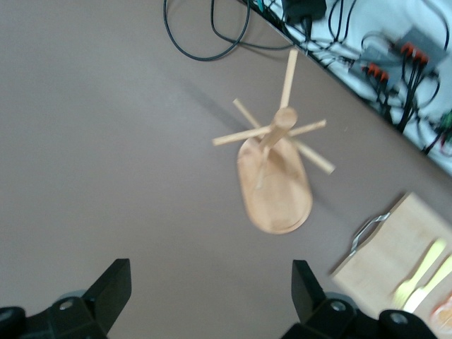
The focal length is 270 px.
The rack located at (275, 169) lies to the gripper's right.
For the fingertips to be even with the rack located at (275, 169), the arm must advance 42.4 cm.
From the hand camera's perspective, the rack located at (275, 169) is offset from the gripper centerline by 3.1 cm up.
